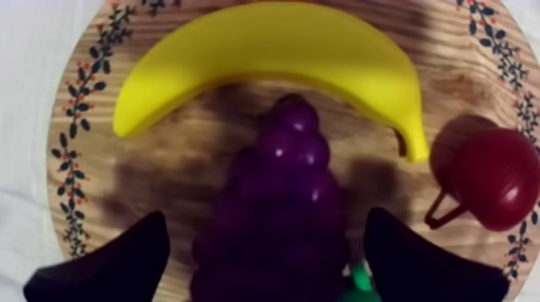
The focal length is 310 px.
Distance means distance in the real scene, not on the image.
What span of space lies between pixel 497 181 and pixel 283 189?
8.7 cm

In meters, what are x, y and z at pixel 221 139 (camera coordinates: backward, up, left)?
(-0.141, 0.006, 0.026)

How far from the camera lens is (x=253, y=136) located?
0.462 feet

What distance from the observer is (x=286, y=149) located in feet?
0.373

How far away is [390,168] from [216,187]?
0.270 feet

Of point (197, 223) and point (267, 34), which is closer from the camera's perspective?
point (267, 34)

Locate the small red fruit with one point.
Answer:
[494,177]

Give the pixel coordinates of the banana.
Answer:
[273,49]

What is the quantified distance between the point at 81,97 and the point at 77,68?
0.052ft

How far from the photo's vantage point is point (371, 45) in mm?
104

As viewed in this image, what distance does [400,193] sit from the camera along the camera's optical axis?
142 mm

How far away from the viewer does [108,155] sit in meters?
0.143

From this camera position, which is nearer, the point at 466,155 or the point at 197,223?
the point at 466,155

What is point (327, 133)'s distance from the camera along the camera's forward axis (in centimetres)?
13.8

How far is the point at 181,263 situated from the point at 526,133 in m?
0.199

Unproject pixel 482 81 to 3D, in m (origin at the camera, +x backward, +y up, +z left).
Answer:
(-0.128, 0.035, -0.101)

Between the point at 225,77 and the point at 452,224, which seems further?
the point at 452,224

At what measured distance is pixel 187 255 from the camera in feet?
0.502

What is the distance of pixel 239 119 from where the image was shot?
139 millimetres
